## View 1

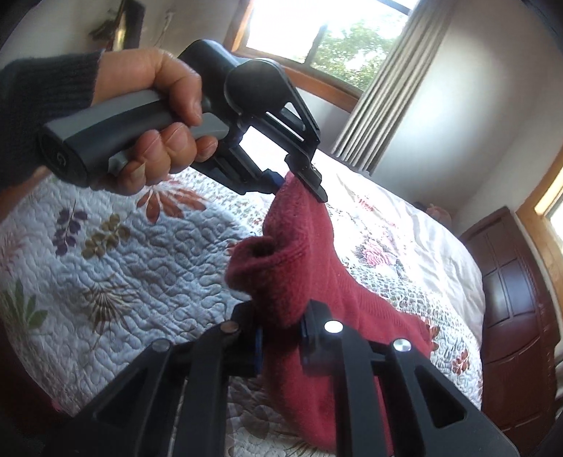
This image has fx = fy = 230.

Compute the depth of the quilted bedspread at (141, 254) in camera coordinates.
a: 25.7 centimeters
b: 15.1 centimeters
a

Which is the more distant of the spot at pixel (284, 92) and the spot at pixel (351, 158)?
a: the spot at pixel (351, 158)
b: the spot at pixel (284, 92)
a

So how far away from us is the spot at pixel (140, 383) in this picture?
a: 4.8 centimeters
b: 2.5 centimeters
a

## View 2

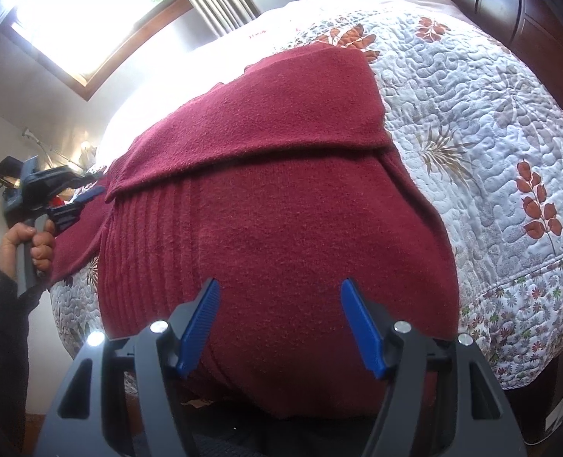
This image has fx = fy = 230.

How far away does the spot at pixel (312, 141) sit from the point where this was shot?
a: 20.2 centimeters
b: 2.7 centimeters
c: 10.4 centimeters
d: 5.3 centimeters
a

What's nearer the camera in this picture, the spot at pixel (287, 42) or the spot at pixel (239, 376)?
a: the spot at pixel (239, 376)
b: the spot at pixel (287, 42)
a

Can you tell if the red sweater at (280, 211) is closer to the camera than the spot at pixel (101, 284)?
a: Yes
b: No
a

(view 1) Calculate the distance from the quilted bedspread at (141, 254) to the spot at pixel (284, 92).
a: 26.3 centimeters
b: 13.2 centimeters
a

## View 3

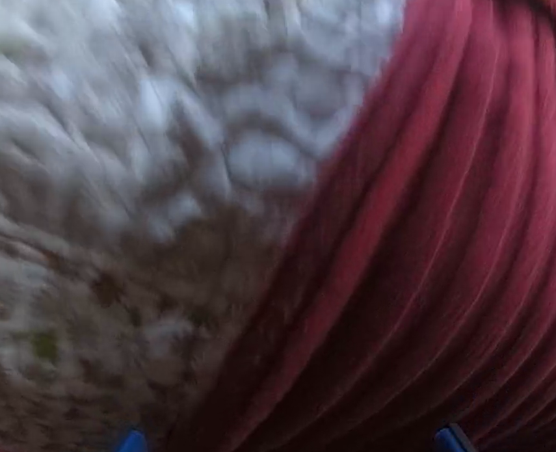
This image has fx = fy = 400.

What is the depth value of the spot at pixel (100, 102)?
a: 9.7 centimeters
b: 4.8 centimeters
a

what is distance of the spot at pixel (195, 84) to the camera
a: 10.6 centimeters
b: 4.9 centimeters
a

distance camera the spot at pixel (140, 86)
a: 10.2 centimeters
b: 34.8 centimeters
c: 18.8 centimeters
a

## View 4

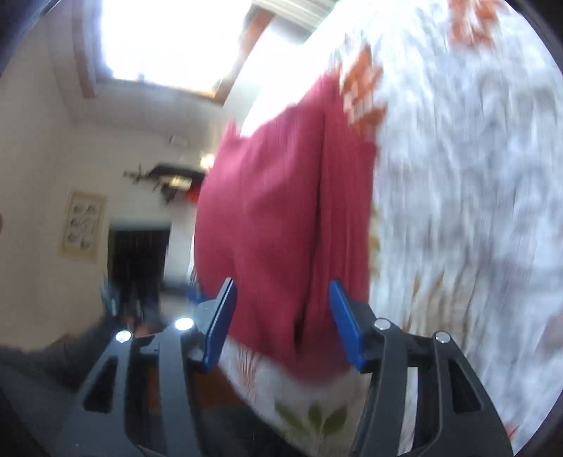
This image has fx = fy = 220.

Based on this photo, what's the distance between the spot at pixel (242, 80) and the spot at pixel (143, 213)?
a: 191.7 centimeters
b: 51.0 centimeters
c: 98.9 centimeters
a

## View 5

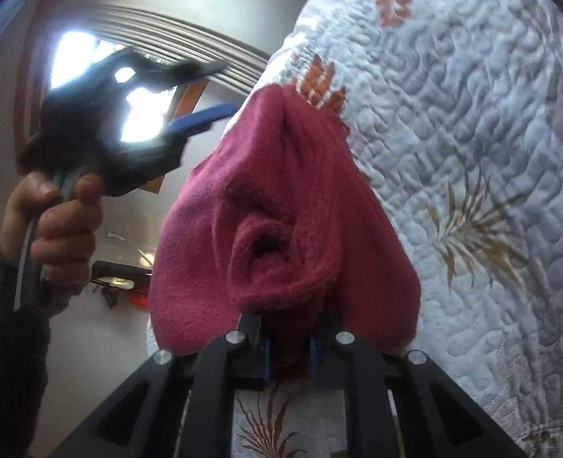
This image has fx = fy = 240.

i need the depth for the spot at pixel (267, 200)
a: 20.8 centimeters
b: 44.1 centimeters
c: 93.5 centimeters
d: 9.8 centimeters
d

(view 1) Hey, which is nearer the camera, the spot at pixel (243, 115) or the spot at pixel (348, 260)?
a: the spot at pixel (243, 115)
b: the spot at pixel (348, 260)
a

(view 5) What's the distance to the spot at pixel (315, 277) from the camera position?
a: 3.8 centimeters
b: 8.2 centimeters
b

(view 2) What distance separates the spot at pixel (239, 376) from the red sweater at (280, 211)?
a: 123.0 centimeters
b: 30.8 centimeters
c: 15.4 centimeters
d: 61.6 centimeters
c

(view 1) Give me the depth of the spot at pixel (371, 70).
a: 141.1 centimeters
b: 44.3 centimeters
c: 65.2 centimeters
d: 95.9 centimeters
a

